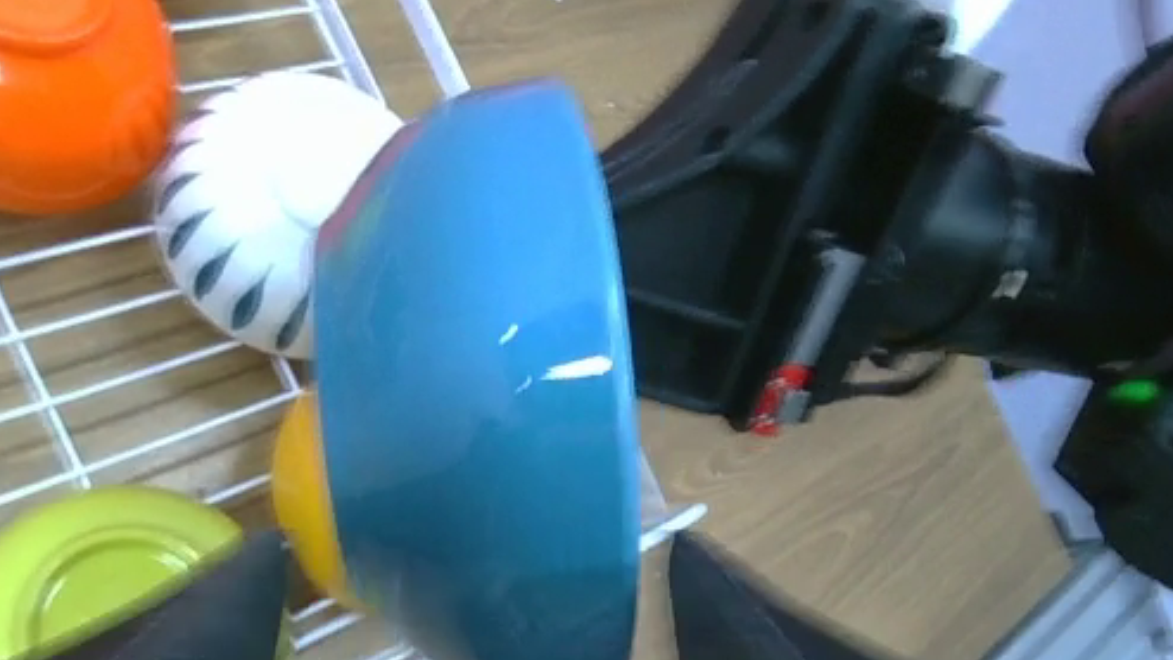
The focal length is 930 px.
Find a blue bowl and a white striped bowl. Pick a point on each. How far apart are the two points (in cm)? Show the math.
Blue bowl: at (473, 381), depth: about 12.8 cm
White striped bowl: at (260, 191), depth: about 31.9 cm
Difference across the image: about 11.3 cm
Depth difference = 31.9 - 12.8 = 19.1 cm
Total distance = sqrt(difference across the image^2 + depth difference^2) = sqrt(11.3^2 + 19.1^2) = 22.2 cm
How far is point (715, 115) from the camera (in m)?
0.210
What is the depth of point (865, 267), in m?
0.208
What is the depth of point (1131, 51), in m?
0.562
